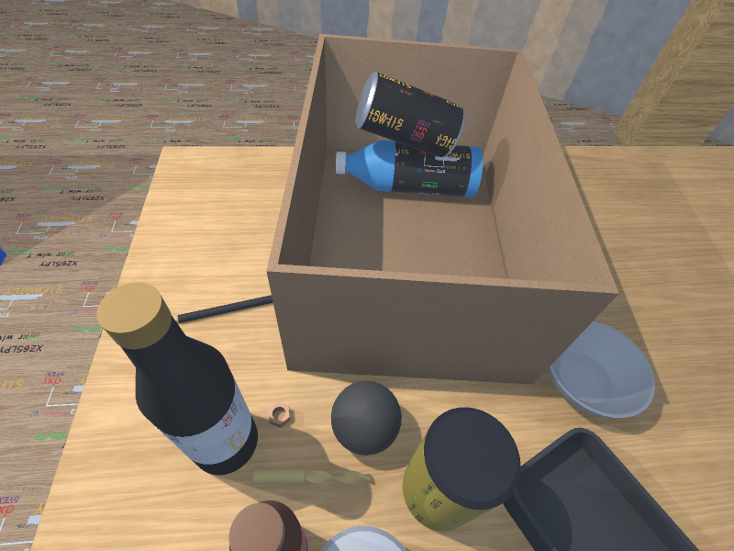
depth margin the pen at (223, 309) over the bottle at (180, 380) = 22.0 centimeters
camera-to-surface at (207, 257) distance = 52.3 centimeters
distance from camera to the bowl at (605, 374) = 45.6 centimeters
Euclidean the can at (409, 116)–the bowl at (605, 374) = 35.9 centimeters
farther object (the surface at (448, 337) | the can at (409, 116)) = the can at (409, 116)
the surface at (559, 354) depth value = 39.3 centimeters
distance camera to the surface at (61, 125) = 199.1 centimeters
